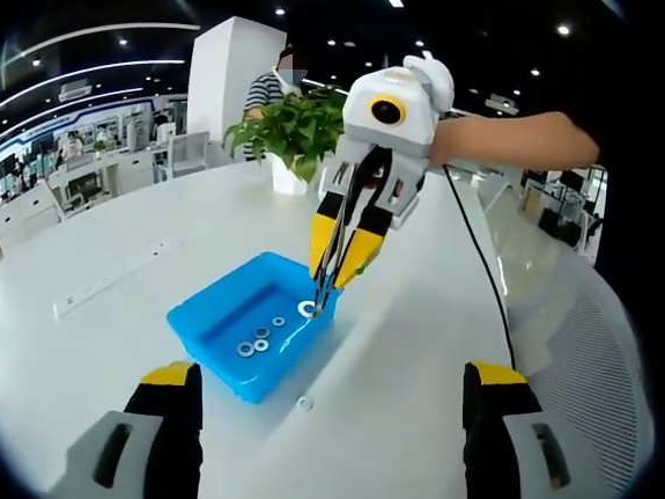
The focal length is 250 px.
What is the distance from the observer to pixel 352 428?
174 mm

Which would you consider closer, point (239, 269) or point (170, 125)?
point (239, 269)

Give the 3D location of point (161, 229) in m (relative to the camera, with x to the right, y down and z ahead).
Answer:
(-0.389, -0.048, 0.457)

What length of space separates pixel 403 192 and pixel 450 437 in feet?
0.759

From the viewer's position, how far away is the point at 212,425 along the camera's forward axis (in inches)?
6.09

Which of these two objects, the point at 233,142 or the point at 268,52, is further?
the point at 268,52

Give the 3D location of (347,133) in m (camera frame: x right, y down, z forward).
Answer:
(0.013, -0.103, 0.201)

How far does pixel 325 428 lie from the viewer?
17.2 cm

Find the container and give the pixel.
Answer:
(223, 366)

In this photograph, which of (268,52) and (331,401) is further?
(268,52)

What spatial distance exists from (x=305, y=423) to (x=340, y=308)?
16.5cm

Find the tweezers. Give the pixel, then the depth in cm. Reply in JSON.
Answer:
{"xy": [324, 284], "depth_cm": 18.0}

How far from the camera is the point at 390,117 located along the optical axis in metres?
0.159

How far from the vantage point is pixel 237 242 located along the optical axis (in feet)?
1.454

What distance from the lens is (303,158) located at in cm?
61.6

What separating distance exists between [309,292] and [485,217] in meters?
0.831

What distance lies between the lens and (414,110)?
14.8 cm

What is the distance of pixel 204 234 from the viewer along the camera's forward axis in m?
0.457

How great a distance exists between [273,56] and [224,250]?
12.028 ft
